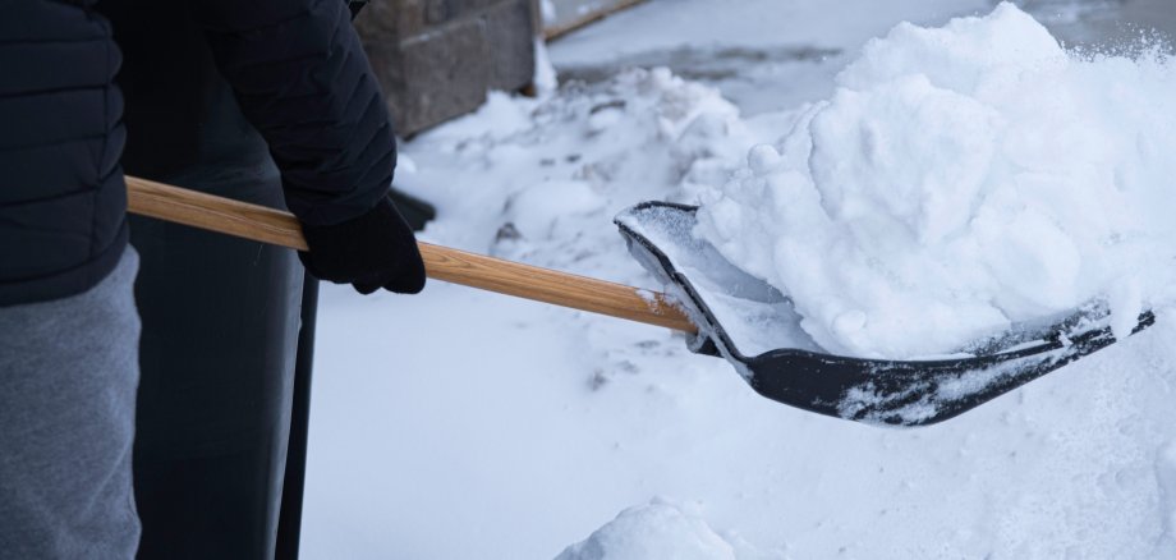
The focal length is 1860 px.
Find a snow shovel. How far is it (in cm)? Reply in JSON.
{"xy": [702, 315], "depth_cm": 172.0}
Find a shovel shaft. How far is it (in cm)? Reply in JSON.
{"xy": [433, 257], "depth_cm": 171.6}
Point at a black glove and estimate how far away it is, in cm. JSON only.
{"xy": [366, 252], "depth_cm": 165.9}
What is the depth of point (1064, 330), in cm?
170.4
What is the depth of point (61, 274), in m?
1.355
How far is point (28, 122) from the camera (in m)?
1.333
